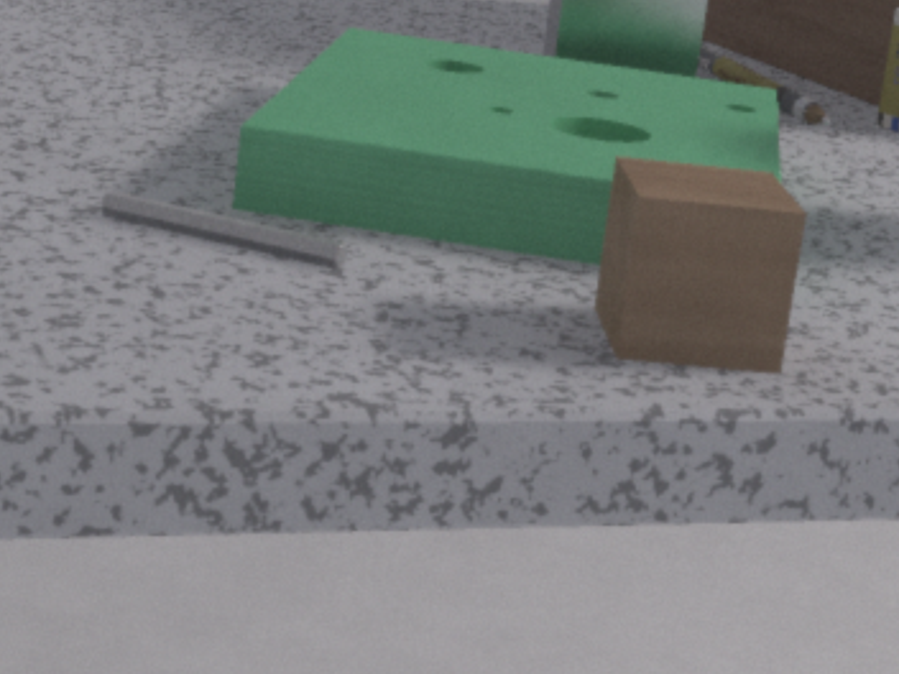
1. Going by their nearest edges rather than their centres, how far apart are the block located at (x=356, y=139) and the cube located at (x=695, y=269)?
around 3.6 cm
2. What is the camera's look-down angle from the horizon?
around 18 deg
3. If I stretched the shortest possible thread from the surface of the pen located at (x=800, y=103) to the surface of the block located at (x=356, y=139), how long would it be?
around 6.7 cm
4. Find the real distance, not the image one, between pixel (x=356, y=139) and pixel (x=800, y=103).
around 29.7 cm
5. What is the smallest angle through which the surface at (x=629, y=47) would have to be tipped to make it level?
around 90 deg
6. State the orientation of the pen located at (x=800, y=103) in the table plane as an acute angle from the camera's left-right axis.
around 71 deg
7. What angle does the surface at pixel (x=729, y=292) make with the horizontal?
around 90 deg
